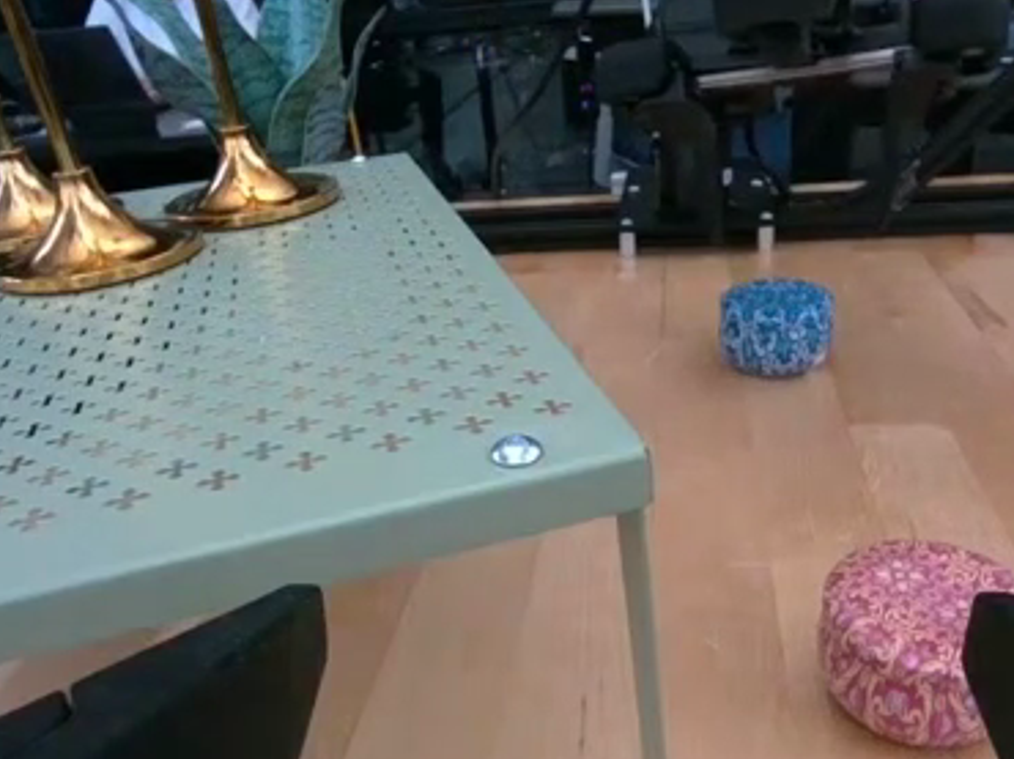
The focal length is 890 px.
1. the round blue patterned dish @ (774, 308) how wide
60 mm.
